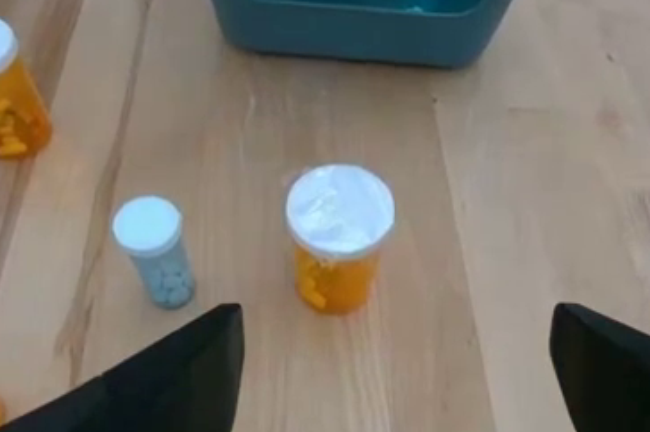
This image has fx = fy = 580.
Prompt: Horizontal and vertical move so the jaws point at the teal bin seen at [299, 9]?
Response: 35 mm to the left, 55 mm up

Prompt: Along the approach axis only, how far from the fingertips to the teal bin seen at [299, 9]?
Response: 263 mm

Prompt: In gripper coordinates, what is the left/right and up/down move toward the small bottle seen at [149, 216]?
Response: 89 mm to the left, 24 mm down

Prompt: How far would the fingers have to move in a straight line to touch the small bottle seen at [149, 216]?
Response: 156 mm

